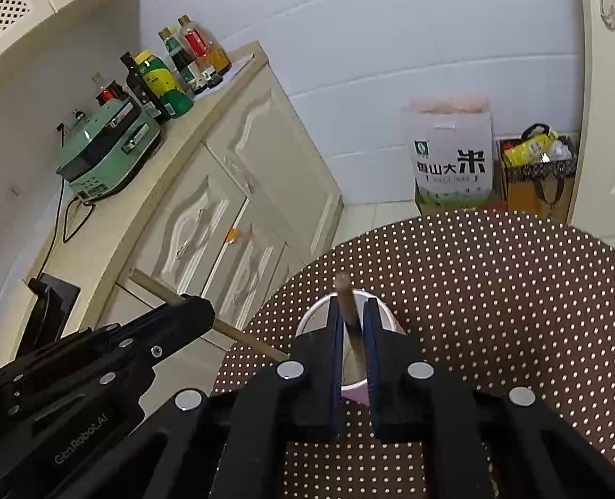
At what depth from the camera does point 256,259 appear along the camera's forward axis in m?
0.89

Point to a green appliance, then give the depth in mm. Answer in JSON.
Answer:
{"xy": [108, 151], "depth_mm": 616}

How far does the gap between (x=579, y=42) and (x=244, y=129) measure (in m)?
0.94

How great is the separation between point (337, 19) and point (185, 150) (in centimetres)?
51.5

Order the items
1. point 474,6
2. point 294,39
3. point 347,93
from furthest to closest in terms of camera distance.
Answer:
1. point 347,93
2. point 294,39
3. point 474,6

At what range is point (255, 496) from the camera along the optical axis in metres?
0.05

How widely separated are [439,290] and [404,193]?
959mm

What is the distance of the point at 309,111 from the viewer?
1009mm

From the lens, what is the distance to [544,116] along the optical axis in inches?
27.76

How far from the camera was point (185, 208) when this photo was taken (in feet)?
2.23

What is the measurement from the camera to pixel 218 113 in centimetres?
74.0

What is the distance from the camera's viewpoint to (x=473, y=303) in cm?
28.4

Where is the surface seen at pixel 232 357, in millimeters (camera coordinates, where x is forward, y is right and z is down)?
(382, -95, 133)

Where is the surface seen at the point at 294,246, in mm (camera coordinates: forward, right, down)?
(1042, -42, -8)

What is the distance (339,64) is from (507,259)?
77.0 cm

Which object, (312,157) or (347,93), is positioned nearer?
(347,93)

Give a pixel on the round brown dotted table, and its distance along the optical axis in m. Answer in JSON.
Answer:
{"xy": [536, 305], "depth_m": 0.249}

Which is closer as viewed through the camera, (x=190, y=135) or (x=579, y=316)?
(x=579, y=316)

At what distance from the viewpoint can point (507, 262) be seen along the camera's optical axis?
0.29 m
